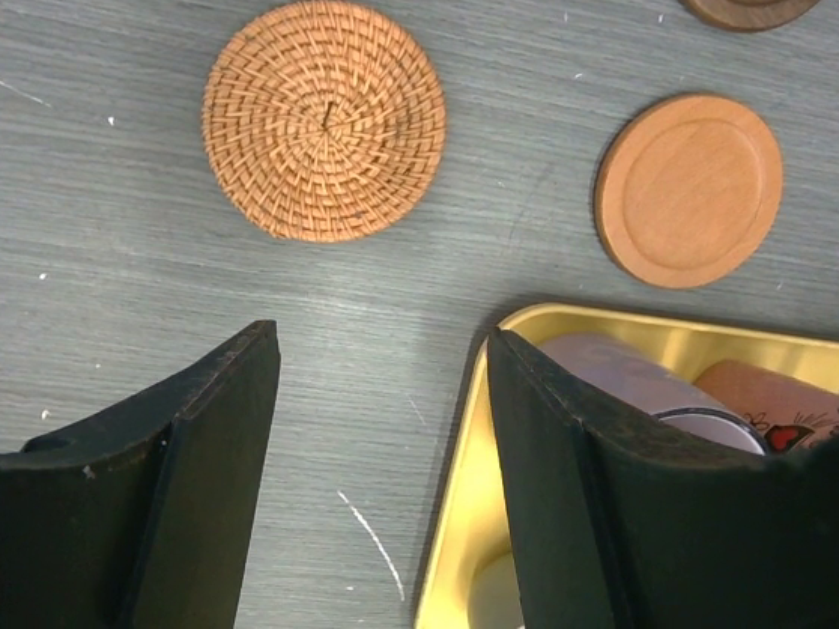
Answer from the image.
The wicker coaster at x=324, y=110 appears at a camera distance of 9 inches.
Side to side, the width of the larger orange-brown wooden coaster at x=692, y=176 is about 4 inches.
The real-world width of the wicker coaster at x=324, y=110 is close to 4 inches.
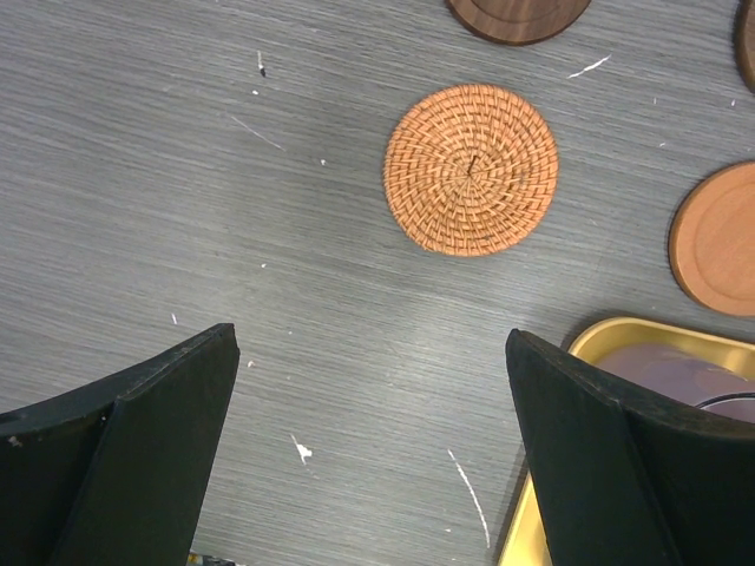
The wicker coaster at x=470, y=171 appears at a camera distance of 10 inches.
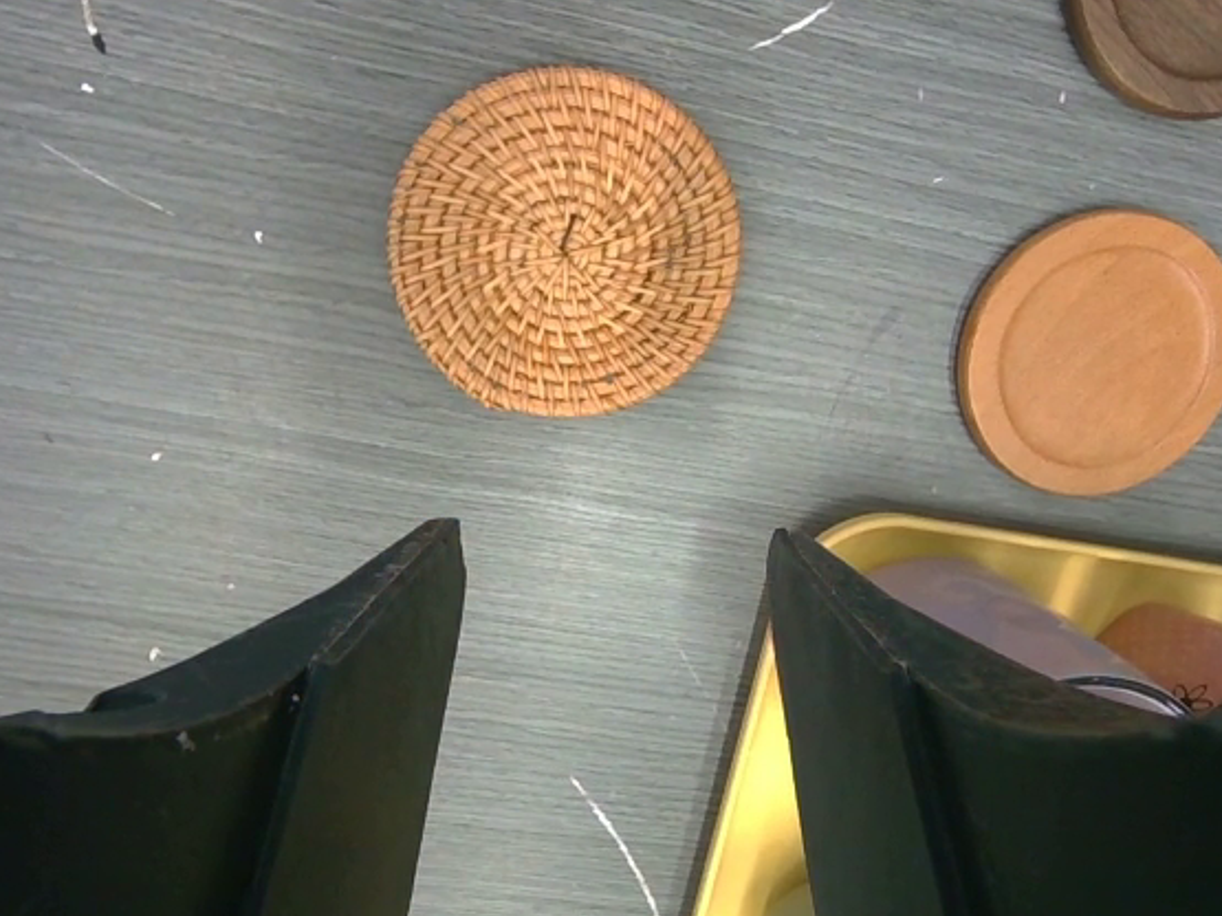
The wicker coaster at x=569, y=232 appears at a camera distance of 9 inches.
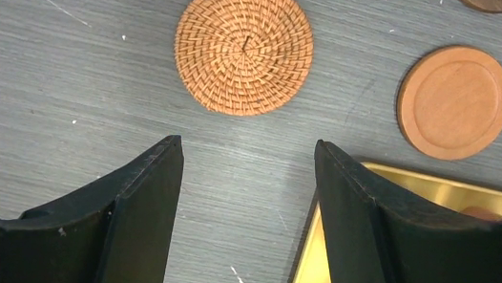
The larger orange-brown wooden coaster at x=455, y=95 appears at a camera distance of 11 inches.
